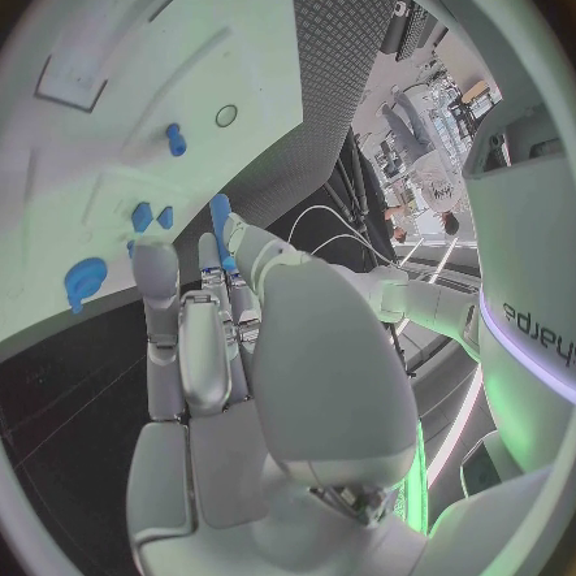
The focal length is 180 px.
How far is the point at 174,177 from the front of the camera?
0.501 ft

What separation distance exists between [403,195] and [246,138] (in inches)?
150.27

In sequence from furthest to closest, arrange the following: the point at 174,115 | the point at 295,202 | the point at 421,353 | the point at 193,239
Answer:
the point at 421,353 > the point at 295,202 > the point at 193,239 > the point at 174,115

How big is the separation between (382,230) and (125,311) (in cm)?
187.0

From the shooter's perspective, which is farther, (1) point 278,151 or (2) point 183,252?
(2) point 183,252

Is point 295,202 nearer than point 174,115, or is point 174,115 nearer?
point 174,115

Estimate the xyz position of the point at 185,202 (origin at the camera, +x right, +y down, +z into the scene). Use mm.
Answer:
(-139, -95, 204)

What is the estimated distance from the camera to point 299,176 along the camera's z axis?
0.405m

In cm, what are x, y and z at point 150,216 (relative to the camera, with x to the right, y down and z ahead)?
(-14.6, -6.2, 14.6)

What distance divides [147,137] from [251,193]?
9.89 inches

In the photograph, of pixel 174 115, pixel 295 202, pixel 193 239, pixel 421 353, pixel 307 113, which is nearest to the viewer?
pixel 174 115

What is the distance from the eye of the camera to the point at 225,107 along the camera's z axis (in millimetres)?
120

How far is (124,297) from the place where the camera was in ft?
0.934

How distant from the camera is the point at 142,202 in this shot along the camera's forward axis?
5.51 inches

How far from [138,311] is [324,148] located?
99.2 cm

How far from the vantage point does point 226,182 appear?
24.2cm

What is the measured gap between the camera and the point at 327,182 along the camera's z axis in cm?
62.8

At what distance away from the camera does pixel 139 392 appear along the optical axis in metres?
0.559

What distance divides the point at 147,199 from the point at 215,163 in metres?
0.086

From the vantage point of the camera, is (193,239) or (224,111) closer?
(224,111)

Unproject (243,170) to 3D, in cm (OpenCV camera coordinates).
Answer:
(-6.7, -14.5, 24.3)

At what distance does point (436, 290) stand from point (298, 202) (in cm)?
49.3

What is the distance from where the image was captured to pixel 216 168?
19.3 centimetres
